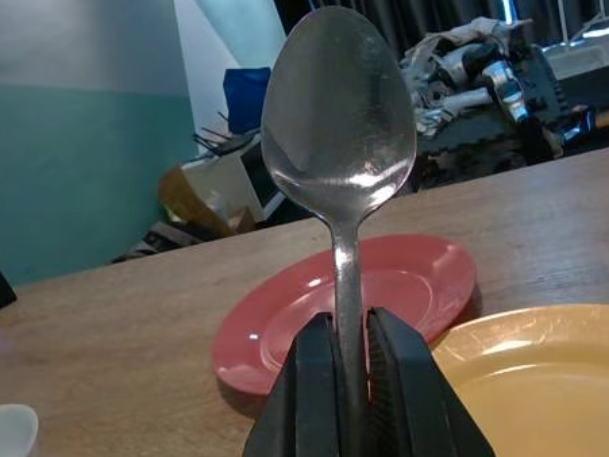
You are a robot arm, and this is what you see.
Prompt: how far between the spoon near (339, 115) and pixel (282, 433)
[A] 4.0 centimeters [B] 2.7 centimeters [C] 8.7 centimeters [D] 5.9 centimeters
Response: C

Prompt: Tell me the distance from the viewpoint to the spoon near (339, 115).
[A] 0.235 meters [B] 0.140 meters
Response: B

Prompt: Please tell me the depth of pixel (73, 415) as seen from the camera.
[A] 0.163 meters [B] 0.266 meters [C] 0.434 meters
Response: C

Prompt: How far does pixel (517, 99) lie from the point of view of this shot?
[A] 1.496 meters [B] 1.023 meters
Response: A

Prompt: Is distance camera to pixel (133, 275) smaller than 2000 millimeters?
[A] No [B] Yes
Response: B

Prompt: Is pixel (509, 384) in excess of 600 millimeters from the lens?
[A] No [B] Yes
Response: A

